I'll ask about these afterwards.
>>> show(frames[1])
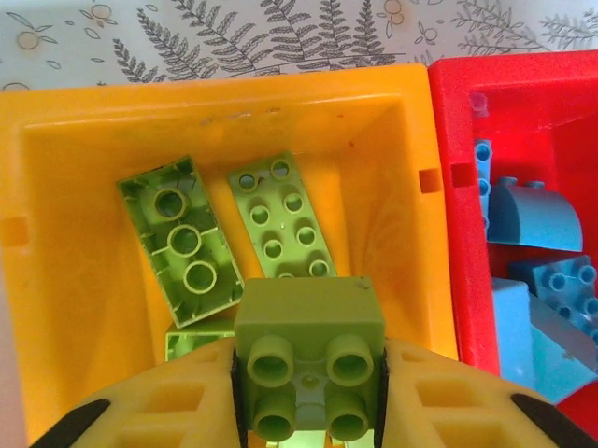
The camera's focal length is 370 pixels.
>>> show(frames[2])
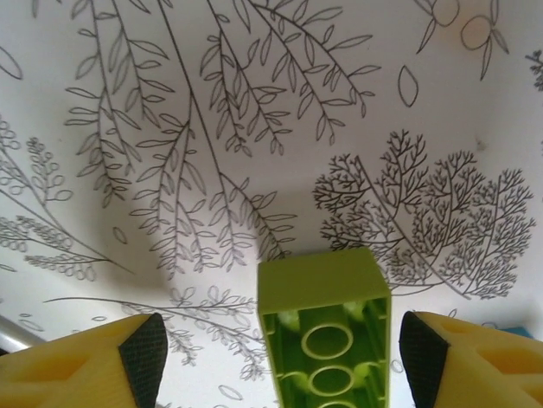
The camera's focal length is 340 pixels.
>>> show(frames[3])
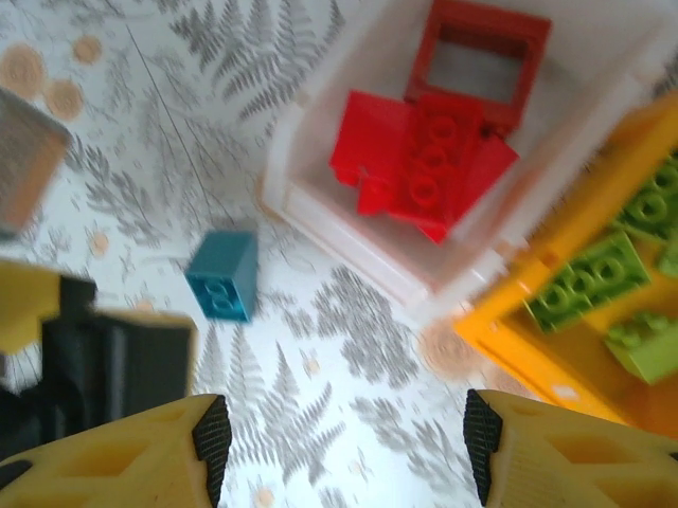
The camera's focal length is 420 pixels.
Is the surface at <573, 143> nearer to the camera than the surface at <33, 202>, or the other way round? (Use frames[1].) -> The closer one is the surface at <33, 202>.
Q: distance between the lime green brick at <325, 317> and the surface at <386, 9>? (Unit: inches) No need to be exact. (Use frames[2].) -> That's roughly 3 inches.
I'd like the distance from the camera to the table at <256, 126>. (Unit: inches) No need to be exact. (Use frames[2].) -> I'd say 3 inches.
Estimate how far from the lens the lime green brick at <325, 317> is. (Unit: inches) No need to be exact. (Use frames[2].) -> Its depth is about 3 inches.
